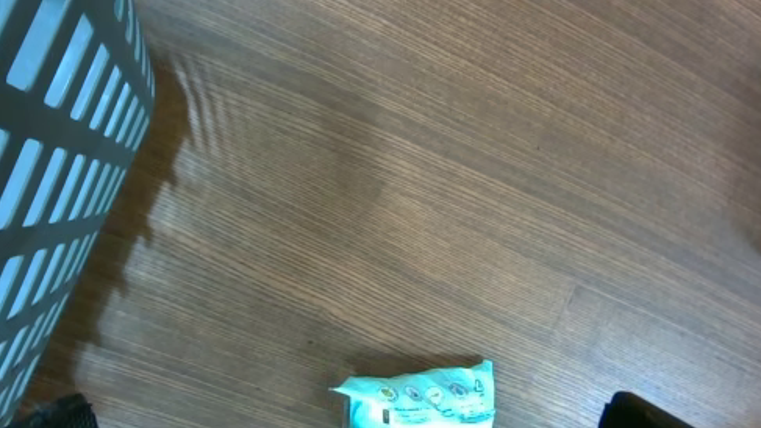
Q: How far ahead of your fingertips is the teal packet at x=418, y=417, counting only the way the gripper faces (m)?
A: Around 0.165 meters to go.
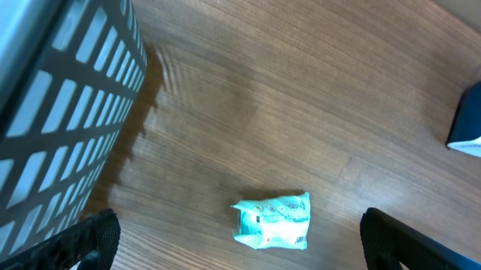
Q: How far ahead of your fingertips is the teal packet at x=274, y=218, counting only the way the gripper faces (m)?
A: Around 0.167 meters to go.
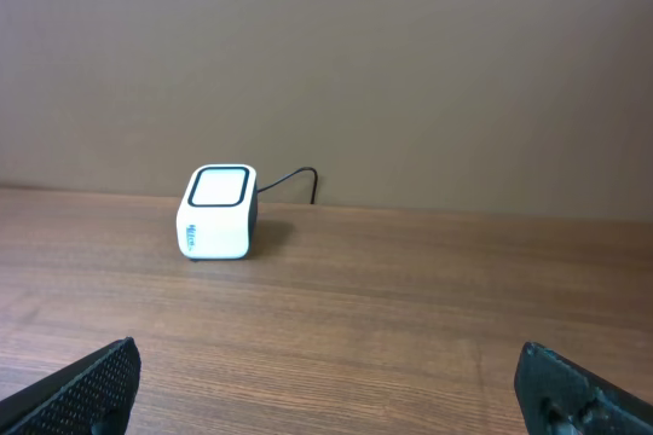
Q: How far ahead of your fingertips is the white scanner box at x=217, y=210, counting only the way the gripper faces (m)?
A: Around 0.368 meters to go.
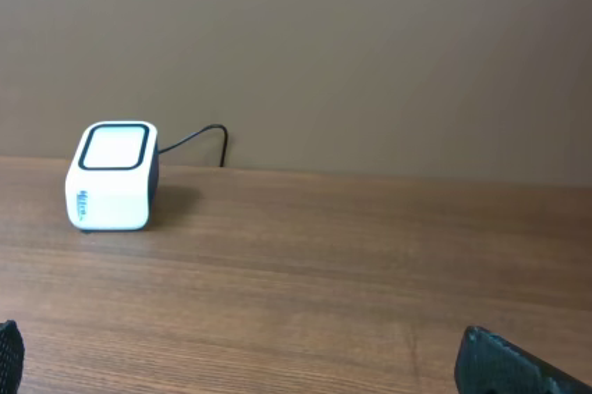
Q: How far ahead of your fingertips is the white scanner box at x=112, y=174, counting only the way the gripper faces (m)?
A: Around 0.368 meters to go.
